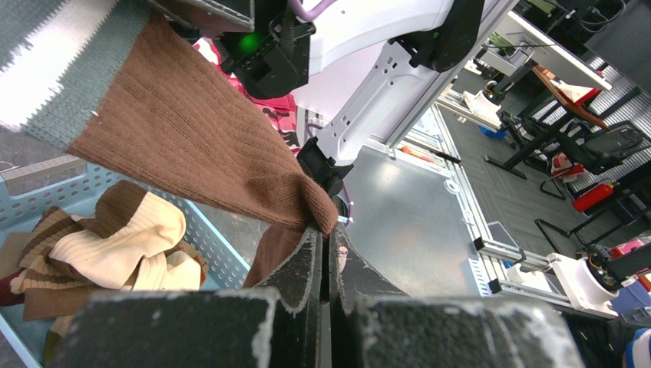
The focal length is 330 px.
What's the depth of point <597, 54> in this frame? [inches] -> 131.8
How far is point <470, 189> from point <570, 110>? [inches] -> 104.1
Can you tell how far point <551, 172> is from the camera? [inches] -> 150.6
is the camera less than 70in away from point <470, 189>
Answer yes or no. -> Yes.
